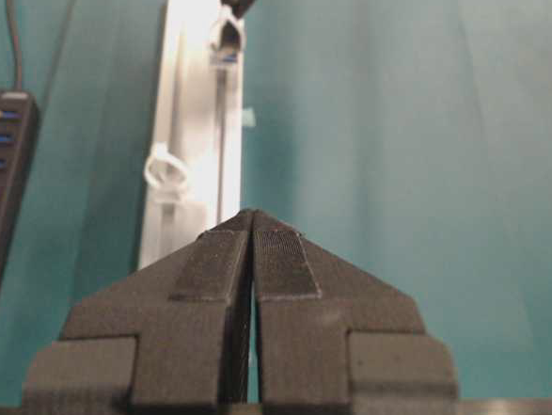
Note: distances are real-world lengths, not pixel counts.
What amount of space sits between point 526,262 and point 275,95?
0.22m

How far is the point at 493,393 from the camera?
0.36 m

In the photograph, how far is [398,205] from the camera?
16.60 inches

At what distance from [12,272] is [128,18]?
23.8 cm

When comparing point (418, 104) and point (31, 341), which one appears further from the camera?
point (418, 104)

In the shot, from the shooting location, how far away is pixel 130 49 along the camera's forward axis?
0.47 m

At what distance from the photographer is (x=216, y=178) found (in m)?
0.40

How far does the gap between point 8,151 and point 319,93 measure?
0.756ft

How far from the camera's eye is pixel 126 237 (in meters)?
0.39

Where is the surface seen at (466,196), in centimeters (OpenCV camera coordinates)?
(13.7, -0.8, 43.1)

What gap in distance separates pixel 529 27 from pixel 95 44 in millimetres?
378

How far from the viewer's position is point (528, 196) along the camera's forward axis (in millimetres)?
436

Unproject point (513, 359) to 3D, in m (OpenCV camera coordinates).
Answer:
(0.146, 0.093, 0.371)

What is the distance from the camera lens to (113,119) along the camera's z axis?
17.25 inches

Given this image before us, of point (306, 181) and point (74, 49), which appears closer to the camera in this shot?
point (306, 181)

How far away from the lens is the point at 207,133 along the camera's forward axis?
0.42 metres

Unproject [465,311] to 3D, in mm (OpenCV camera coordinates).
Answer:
(120, 66, 384)

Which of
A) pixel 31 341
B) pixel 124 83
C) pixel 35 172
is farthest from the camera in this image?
pixel 124 83

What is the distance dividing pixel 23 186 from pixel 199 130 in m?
0.12

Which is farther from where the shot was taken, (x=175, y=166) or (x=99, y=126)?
(x=99, y=126)

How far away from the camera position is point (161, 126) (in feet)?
1.36

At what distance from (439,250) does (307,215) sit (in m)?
0.09

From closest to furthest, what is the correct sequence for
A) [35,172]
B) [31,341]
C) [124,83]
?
[31,341]
[35,172]
[124,83]
